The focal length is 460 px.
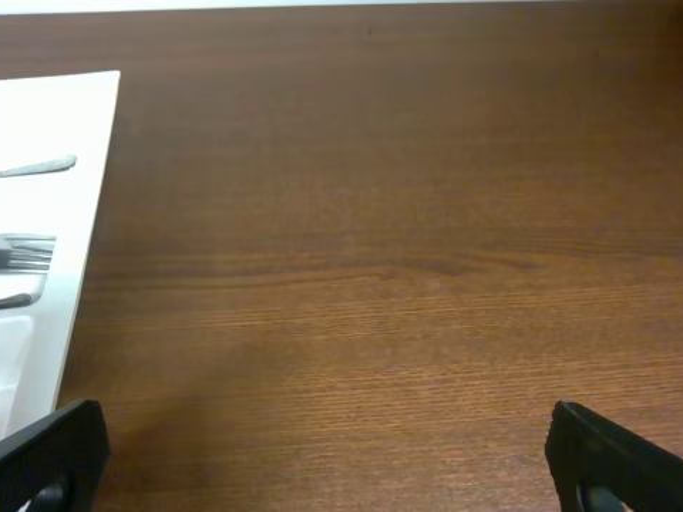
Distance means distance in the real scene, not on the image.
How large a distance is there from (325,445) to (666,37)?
617 millimetres

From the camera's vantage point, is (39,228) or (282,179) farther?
(282,179)

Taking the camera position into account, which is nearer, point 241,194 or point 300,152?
point 241,194

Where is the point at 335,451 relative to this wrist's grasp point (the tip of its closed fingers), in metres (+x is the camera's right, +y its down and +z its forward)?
(0.001, 0.063, 0.135)

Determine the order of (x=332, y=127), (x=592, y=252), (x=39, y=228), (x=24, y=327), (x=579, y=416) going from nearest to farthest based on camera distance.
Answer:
(x=579, y=416)
(x=24, y=327)
(x=39, y=228)
(x=592, y=252)
(x=332, y=127)

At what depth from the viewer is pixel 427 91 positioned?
0.449 meters

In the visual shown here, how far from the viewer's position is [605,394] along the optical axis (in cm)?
25.8

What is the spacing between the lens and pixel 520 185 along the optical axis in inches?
14.43

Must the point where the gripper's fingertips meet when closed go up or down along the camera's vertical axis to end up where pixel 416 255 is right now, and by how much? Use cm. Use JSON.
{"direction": "up", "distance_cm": 3.5}

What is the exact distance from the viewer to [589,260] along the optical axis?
0.321m

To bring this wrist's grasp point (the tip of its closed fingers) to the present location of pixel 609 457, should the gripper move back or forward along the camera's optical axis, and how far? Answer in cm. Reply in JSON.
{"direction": "back", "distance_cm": 1.9}

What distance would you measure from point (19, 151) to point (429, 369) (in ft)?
1.143

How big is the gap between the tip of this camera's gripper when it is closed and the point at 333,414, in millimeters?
154

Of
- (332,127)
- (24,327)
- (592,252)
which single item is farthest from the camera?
(332,127)

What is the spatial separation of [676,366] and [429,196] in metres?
0.185

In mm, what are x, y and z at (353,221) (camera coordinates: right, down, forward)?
(8, -25, 332)

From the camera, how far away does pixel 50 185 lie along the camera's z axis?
334 mm

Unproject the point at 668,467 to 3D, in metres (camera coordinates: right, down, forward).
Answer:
(0.047, 0.030, 0.068)

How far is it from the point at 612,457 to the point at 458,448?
0.172m

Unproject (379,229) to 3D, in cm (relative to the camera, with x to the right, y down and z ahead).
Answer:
(2.6, -1.9, 32.7)

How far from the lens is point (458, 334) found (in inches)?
10.91

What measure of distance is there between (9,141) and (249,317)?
250 mm

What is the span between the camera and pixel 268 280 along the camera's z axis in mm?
294

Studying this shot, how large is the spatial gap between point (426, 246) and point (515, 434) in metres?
0.130

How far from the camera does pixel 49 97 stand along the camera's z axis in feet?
1.094

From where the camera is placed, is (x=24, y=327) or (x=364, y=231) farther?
(x=364, y=231)

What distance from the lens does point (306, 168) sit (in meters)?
0.366
